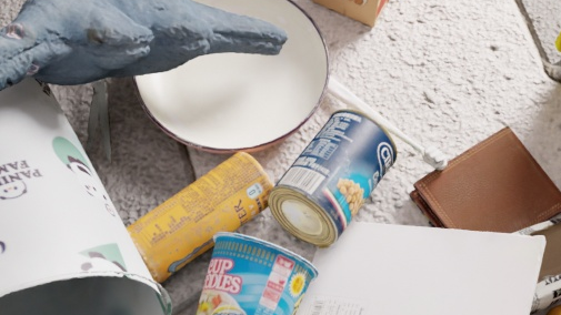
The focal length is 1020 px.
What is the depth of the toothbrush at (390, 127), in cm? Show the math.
Edges: (326, 81), (444, 166)
Real size across the view ≈ 14.1 cm
Size in pixels = sqrt((444 - 326)^2 + (166 - 81)^2) = 145 px
Depth = focal length * real size / size in pixels = 1020 * 14.1 / 145 = 99.2 cm
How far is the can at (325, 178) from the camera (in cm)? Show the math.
Edges: (374, 122), (289, 234)
Real size across the view ≈ 12.8 cm
Size in pixels = sqrt((374 - 289)^2 + (234 - 122)^2) = 141 px
Depth = focal length * real size / size in pixels = 1020 * 12.8 / 141 = 92.6 cm
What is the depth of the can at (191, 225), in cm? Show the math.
Edges: (142, 257), (264, 170)
Real size across the view ≈ 13.6 cm
Size in pixels = sqrt((264 - 142)^2 + (257 - 170)^2) = 150 px
Depth = focal length * real size / size in pixels = 1020 * 13.6 / 150 = 92.5 cm
